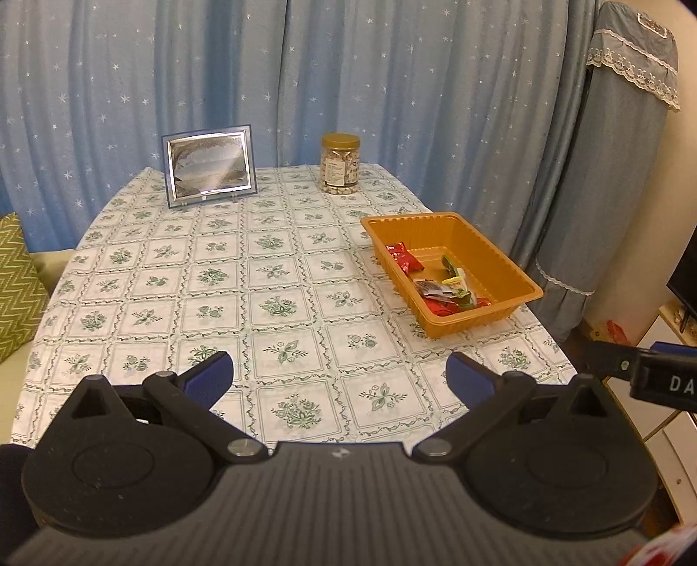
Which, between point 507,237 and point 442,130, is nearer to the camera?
point 442,130

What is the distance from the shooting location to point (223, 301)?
0.473 m

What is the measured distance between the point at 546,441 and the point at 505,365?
40.4cm

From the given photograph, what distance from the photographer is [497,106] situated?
106.2 centimetres

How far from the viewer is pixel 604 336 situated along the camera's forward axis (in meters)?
1.126

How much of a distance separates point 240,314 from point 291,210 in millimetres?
330

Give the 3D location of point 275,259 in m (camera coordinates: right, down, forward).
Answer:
(-0.113, -0.030, 0.568)

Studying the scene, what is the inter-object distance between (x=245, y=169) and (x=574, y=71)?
1.375 metres

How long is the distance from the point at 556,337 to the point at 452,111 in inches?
48.19

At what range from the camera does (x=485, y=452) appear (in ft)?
0.181

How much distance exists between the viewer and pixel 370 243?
2.071ft

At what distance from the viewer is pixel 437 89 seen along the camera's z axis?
992 mm

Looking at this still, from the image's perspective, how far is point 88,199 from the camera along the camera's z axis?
0.856 metres

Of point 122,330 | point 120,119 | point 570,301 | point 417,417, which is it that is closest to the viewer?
point 417,417

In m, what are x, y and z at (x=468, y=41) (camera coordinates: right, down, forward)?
(0.435, -0.798, 0.830)

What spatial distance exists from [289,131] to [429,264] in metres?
0.635

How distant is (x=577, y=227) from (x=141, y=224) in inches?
60.22

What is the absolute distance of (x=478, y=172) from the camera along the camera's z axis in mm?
1265

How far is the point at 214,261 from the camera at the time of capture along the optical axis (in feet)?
1.801

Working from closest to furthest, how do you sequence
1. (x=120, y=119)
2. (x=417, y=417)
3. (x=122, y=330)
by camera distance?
(x=417, y=417) < (x=122, y=330) < (x=120, y=119)

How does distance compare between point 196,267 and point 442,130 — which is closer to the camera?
point 196,267

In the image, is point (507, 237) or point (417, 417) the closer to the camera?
point (417, 417)

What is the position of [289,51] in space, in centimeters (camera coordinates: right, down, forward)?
(-14.7, -65.0, 77.1)
